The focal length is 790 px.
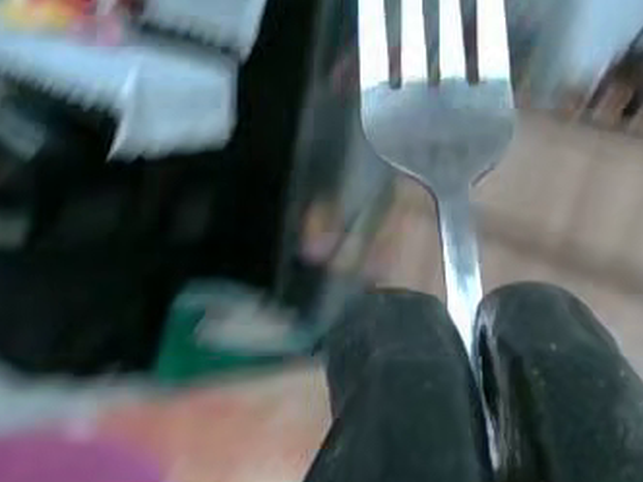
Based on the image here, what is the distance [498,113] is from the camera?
120 mm

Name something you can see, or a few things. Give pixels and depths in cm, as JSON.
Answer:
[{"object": "silver metal fork", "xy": [434, 76], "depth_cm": 12.3}]

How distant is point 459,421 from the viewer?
0.066 metres

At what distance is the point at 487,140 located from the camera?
0.389 feet

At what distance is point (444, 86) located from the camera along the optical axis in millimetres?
122

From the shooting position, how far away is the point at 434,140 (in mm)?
118

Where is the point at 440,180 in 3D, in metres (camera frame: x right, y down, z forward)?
(0.018, -0.009, 0.115)

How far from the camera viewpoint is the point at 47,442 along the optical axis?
24.7cm

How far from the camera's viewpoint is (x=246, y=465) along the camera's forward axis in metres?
0.417

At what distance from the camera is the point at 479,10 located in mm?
125

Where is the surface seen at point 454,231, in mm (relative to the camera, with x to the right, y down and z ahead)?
(19, -1, 110)

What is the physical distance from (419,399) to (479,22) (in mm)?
77
